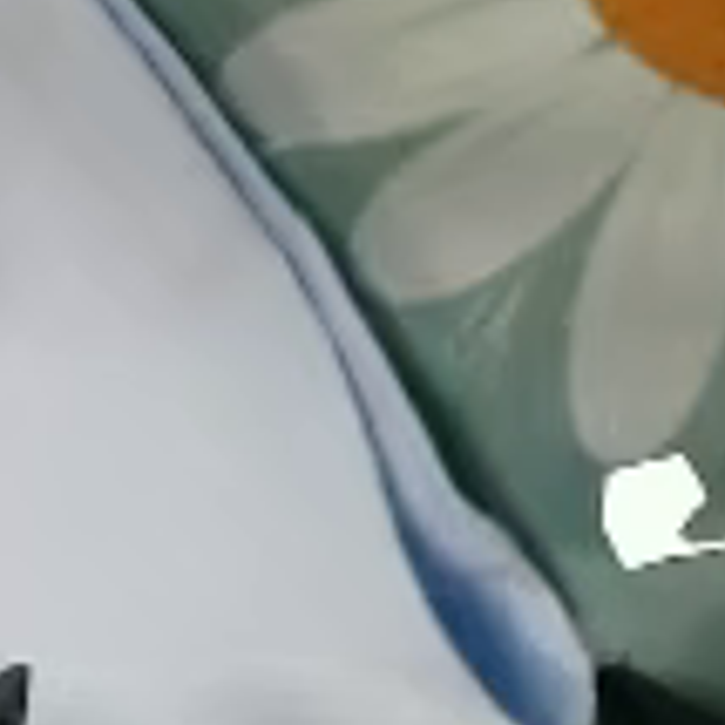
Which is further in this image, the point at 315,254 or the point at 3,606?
the point at 3,606

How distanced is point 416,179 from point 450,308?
1.4 centimetres

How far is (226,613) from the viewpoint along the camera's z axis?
20.3 centimetres

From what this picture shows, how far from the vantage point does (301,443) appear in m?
0.176

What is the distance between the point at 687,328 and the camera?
0.144 m

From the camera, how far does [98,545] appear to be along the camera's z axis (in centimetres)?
20.7

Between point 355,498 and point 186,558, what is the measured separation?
33 mm

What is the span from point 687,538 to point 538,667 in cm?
3.1

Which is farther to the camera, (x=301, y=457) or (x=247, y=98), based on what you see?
(x=301, y=457)

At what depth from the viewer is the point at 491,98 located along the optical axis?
0.139 metres

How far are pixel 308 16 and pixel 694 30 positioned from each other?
0.117ft

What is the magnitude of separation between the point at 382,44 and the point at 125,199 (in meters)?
0.039

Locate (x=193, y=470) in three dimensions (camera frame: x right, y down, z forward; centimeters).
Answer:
(-2.1, 1.3, 18.8)

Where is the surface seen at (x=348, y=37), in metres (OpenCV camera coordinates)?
(-0.001, -0.029, 0.142)

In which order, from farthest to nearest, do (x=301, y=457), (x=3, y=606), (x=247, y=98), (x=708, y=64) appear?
(x=3, y=606), (x=301, y=457), (x=247, y=98), (x=708, y=64)

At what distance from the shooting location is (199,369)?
177mm

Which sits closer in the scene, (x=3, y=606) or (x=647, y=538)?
(x=647, y=538)

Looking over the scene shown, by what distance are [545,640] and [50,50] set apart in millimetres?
85

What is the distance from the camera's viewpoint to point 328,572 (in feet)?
0.616

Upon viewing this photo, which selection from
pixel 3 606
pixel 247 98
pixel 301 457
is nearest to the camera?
pixel 247 98

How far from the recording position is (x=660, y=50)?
0.129 m

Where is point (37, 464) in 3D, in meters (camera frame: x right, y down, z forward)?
(-0.043, 0.013, 0.203)

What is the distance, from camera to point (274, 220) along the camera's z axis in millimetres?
158
